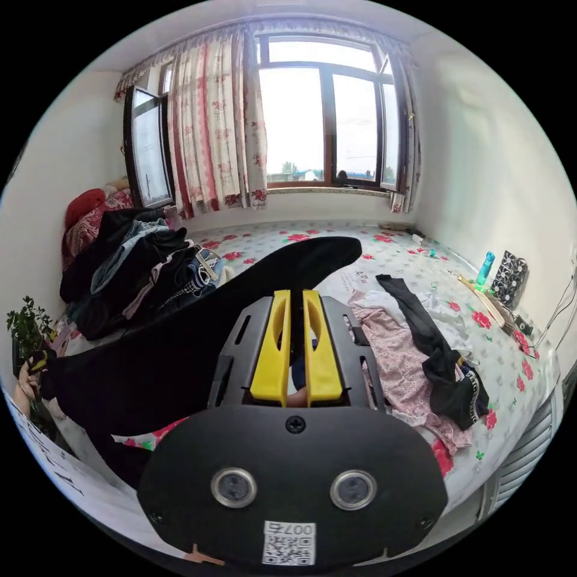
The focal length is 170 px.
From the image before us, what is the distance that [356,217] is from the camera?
5.387ft

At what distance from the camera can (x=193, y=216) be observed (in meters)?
1.565

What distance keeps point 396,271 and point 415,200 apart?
132.0cm

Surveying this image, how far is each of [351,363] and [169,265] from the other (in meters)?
0.605

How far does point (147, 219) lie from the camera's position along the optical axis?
50.1 centimetres

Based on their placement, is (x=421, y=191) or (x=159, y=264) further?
(x=421, y=191)

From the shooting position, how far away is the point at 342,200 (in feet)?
5.024

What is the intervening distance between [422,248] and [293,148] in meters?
1.673

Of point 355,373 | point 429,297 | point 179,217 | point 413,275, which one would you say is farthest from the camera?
point 179,217

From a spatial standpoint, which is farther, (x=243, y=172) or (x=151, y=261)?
(x=243, y=172)

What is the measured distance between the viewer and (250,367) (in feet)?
0.219

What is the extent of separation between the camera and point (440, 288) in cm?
75.3

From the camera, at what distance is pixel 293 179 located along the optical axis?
5.407 feet

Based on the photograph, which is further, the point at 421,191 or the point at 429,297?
the point at 421,191

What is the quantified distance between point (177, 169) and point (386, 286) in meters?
2.158

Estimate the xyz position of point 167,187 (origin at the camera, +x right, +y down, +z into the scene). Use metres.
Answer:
(-1.516, -1.330, 1.544)

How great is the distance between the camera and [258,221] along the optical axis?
1667mm

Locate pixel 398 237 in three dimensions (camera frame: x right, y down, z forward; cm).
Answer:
(112.8, -57.2, 145.2)

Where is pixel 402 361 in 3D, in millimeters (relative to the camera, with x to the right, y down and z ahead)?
(356, 212, 428)

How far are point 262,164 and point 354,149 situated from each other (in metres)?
1.106

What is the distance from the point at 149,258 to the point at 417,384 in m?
0.927

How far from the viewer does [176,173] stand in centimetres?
126.9

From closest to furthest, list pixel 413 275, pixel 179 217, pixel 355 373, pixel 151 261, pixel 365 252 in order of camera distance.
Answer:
pixel 355 373, pixel 151 261, pixel 413 275, pixel 365 252, pixel 179 217
